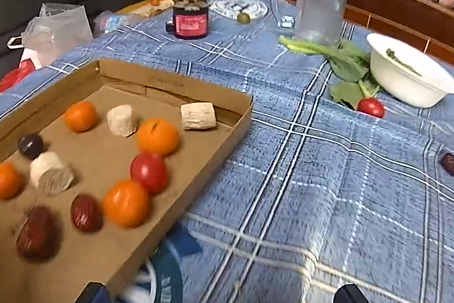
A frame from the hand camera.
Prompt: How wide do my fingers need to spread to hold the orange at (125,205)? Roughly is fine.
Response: Approximately 3 centimeters.

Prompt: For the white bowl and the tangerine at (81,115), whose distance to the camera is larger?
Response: The white bowl, I'd say.

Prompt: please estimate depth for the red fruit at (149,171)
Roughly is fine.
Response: It's about 25 centimeters away.

